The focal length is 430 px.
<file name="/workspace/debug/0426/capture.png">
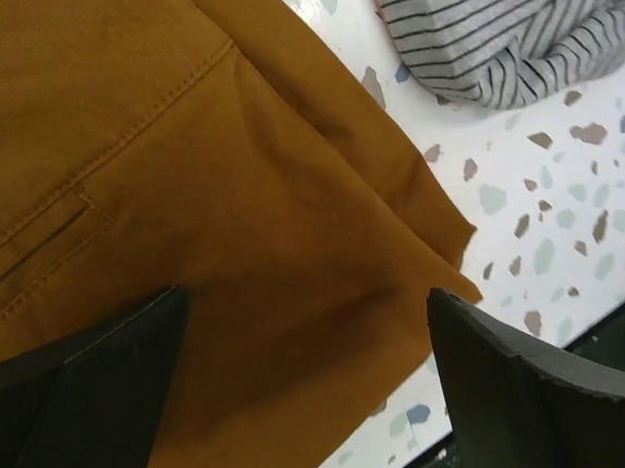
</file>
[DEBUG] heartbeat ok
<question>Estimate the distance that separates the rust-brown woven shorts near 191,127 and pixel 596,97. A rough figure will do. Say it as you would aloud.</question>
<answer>two hundred twenty-seven millimetres</answer>
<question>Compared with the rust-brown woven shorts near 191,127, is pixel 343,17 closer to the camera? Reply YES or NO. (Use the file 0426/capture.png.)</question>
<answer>NO</answer>
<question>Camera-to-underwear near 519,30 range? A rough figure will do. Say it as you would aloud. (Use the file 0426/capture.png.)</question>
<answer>one hundred seventy-five millimetres</answer>
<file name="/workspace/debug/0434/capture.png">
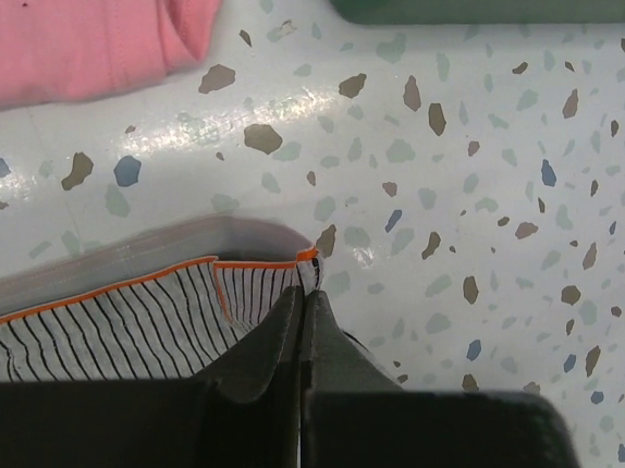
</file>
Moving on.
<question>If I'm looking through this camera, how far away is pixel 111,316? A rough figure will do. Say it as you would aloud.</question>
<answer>two hundred twenty-four millimetres</answer>
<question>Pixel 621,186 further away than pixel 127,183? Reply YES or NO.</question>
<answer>YES</answer>
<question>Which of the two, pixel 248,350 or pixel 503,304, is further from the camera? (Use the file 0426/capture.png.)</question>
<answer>pixel 503,304</answer>
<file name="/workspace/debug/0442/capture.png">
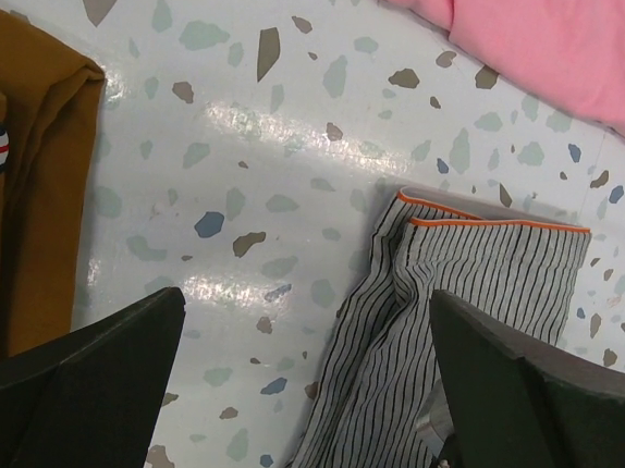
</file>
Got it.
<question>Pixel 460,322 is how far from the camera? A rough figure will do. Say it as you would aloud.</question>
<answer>one hundred fifteen millimetres</answer>
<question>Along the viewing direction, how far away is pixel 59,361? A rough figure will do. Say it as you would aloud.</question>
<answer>eighty-six millimetres</answer>
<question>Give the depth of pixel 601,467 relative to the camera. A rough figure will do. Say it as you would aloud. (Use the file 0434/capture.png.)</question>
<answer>three hundred sixty-six millimetres</answer>
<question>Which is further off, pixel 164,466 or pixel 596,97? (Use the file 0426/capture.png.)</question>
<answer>pixel 596,97</answer>
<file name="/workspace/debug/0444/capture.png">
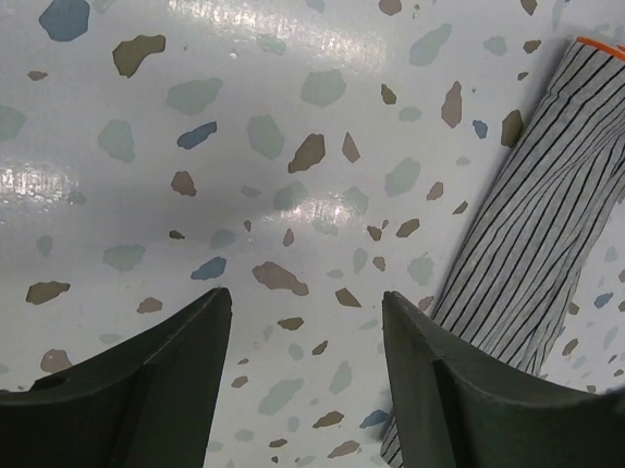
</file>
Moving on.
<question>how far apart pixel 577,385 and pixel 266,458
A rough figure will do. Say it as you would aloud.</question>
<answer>two hundred fifty-seven millimetres</answer>
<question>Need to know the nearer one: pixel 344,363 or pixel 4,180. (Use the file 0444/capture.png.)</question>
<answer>pixel 4,180</answer>
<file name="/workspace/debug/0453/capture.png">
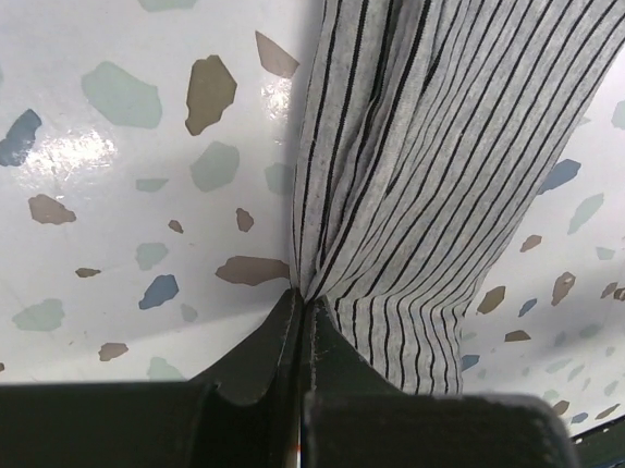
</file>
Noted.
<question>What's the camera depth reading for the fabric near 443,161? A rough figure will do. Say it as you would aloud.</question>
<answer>one hundred thirty-three millimetres</answer>
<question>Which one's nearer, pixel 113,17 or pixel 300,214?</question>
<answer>pixel 113,17</answer>
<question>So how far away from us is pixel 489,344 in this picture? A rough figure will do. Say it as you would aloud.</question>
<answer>two hundred four millimetres</answer>
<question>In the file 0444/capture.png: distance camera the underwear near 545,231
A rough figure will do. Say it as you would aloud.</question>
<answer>two hundred forty-two millimetres</answer>
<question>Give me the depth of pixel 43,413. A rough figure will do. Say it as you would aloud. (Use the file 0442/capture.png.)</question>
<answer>seventy-seven millimetres</answer>
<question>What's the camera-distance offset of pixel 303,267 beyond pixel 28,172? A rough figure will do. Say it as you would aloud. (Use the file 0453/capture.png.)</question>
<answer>twenty-six millimetres</answer>
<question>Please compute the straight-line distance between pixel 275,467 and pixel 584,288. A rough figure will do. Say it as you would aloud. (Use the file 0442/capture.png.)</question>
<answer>two hundred fifty-nine millimetres</answer>
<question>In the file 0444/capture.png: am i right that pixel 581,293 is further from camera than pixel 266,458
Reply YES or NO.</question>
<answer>YES</answer>
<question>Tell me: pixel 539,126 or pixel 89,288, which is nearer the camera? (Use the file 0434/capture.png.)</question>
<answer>pixel 89,288</answer>
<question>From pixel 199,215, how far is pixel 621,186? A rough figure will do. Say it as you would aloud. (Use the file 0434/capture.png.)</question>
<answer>three hundred twenty-six millimetres</answer>
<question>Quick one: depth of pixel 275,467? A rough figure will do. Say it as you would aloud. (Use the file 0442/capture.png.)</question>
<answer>two hundred sixty-two millimetres</answer>
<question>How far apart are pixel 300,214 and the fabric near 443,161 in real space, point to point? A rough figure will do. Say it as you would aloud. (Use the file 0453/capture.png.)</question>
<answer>forty-nine millimetres</answer>
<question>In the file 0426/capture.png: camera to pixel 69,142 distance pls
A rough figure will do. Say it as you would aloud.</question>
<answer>one hundred twenty-three millimetres</answer>
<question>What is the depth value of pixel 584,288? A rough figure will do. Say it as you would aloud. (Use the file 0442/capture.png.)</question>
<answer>three hundred sixteen millimetres</answer>
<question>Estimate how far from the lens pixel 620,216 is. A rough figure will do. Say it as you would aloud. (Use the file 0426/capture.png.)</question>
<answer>two hundred sixty-one millimetres</answer>
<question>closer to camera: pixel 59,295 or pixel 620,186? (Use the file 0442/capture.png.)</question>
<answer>pixel 59,295</answer>
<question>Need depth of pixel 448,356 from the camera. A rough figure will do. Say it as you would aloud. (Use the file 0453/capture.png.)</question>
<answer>one hundred seventy-nine millimetres</answer>
